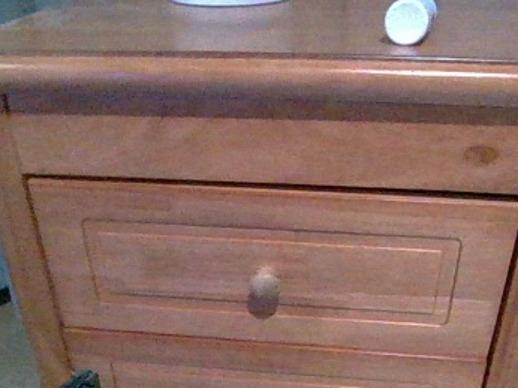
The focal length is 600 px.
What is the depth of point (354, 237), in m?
0.453
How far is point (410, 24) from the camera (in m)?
0.398
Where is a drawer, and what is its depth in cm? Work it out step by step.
Pixel: (400, 274)
Edge pixels: (45, 252), (503, 280)
Size in pixels = √((503 − 45)² + (280 − 252)²) = 459 px
True size ≈ 37.1 cm
Depth = focal length × true size ÷ size in pixels = 600 × 37.1 ÷ 459 = 48.5 cm
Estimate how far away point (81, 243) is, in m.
0.487
